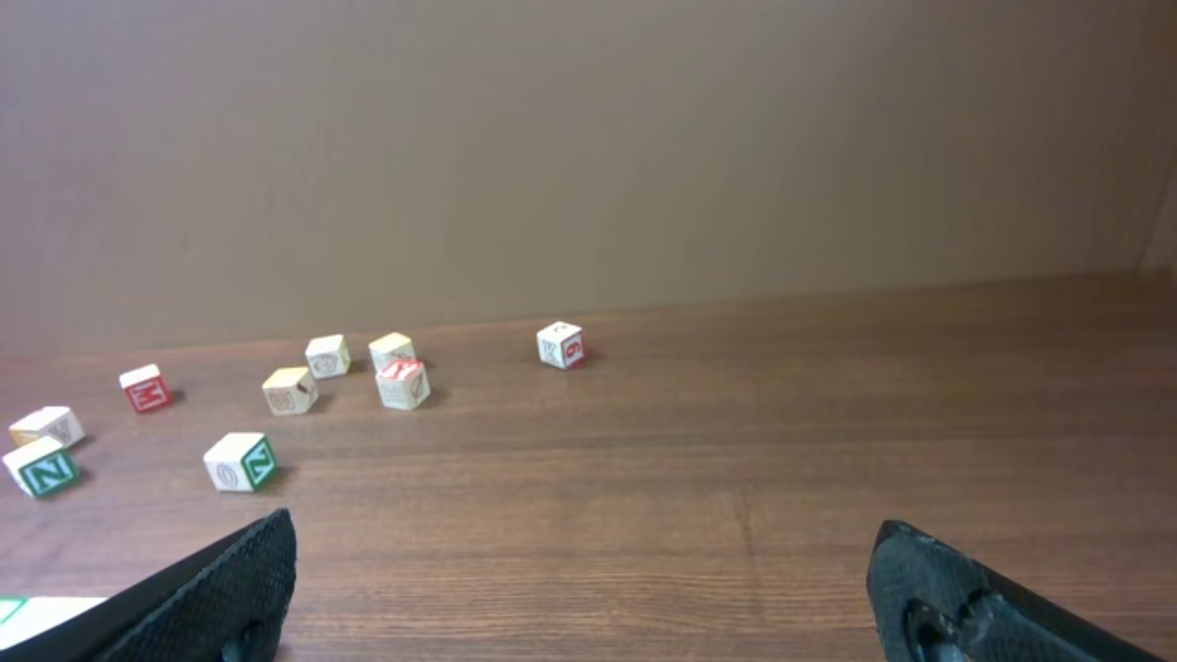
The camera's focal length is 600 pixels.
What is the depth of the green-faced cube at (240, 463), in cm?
42.1
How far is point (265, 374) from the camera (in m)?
0.587
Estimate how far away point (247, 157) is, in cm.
58.8
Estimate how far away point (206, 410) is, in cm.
53.4
